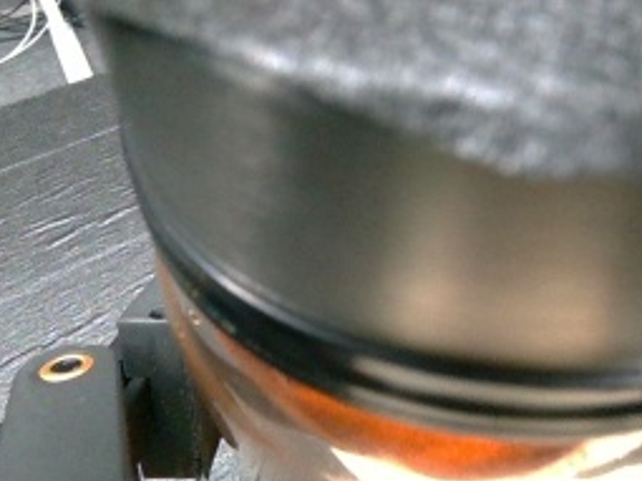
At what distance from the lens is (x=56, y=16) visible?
1.754m

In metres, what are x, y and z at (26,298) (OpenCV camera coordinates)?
(-0.096, 0.019, 0.186)

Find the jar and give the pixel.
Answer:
(487, 311)

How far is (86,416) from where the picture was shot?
6.8 cm

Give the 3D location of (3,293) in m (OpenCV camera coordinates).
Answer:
(-0.104, 0.017, 0.188)

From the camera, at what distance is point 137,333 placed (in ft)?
0.271

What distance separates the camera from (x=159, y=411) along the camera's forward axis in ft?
0.273

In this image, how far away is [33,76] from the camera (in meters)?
1.701

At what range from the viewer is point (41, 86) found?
5.479 ft

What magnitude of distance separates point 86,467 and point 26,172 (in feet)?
0.612

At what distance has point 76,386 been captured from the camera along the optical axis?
0.239ft

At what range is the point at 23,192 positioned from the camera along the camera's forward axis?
0.213m
